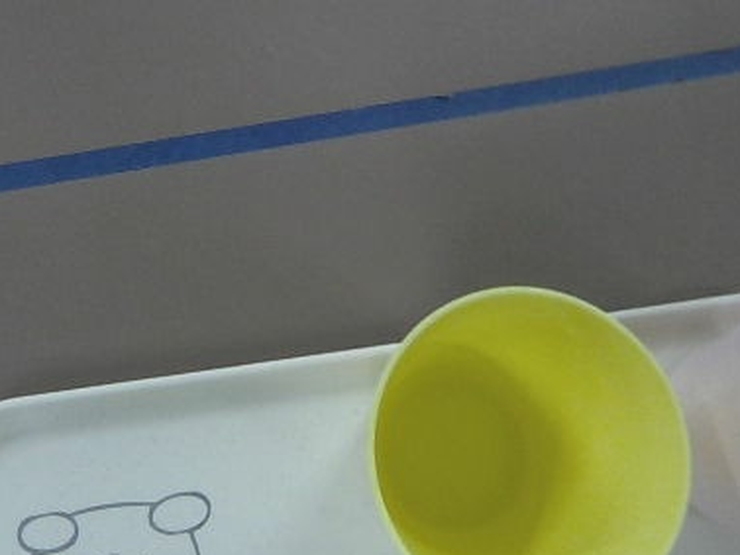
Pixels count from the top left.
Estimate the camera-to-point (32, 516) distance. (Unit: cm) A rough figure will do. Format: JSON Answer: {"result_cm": 28}
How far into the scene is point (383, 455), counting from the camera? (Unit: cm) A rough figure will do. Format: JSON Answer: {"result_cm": 30}
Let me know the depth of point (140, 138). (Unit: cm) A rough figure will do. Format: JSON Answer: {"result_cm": 31}
